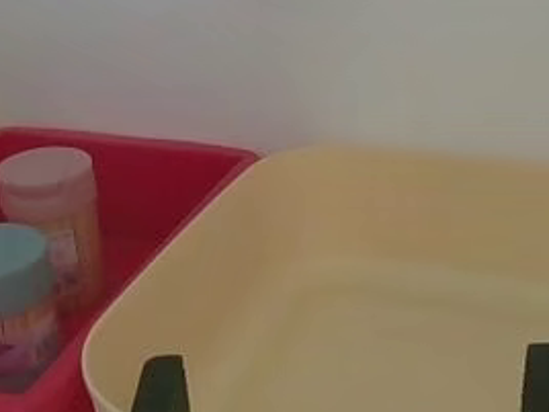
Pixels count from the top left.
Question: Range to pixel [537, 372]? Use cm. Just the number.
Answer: 16.4

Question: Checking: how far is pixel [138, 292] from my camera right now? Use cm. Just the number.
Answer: 33.3

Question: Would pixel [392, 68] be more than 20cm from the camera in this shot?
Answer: Yes

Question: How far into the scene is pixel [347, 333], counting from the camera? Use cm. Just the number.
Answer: 42.9

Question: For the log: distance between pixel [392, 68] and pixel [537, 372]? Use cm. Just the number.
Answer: 29.9

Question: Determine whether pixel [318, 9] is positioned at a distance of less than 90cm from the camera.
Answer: Yes

